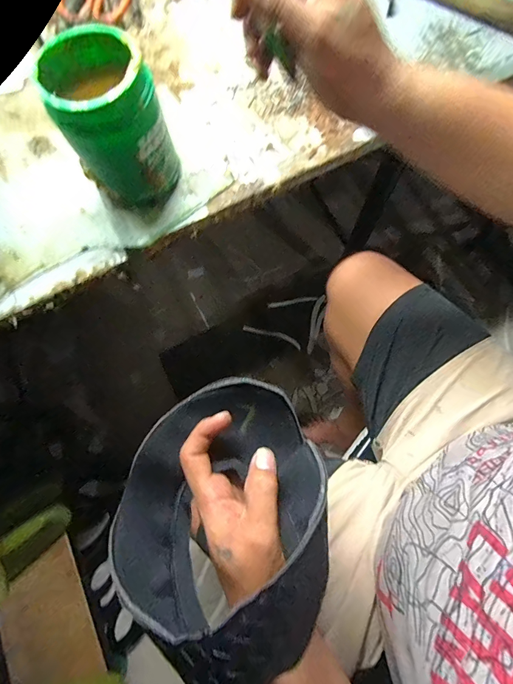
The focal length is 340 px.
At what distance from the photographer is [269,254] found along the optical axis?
1.07 m

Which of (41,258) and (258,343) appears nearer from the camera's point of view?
(41,258)

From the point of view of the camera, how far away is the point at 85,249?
389 mm

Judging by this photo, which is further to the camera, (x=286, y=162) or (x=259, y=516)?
(x=286, y=162)

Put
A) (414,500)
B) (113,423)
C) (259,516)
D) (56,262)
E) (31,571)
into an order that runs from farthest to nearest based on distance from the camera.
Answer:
(113,423), (31,571), (56,262), (414,500), (259,516)

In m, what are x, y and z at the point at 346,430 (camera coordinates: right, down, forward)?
(0.210, 0.206, 0.790)

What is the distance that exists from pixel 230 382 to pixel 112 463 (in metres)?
0.81

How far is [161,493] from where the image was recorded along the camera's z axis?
0.28m

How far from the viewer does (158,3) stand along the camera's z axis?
474 millimetres

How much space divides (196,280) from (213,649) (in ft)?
3.16

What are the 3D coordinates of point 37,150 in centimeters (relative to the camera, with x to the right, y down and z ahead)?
(-26.7, -23.4, 41.6)

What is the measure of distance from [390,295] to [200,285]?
2.305 ft

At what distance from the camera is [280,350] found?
1025mm

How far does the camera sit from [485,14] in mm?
443

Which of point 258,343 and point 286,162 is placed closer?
point 286,162

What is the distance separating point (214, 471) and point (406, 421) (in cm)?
29.3

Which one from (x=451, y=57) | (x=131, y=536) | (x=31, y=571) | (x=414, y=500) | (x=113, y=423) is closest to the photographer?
(x=131, y=536)

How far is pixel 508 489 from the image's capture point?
0.27 m

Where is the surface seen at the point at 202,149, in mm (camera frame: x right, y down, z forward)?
(-66, -233, 411)

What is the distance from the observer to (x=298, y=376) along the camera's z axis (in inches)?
39.81

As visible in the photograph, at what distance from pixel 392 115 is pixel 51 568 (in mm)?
944

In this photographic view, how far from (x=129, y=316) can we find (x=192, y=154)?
0.68 meters

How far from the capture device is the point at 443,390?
42.4cm
